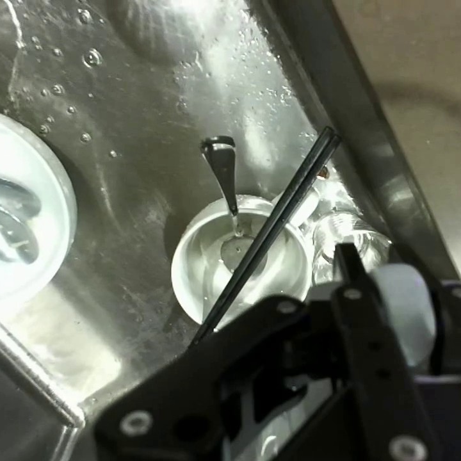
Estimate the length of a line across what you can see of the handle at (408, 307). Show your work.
True span ≈ 3.1 cm
Edge pixels: (391, 263), (429, 358)
Span in the image = √((429 - 391)² + (358 - 263)²) = 102 px
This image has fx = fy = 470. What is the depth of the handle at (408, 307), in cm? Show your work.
Distance from the camera = focal length · true span / span in the image = 470 · 3.1 / 102 = 14.3 cm
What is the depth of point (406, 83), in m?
0.223
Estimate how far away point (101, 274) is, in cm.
44.3
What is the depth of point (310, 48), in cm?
33.7
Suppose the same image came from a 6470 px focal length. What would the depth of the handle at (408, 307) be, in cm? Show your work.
Distance from the camera = focal length · true span / span in the image = 6470 · 3.1 / 102 = 196.6 cm
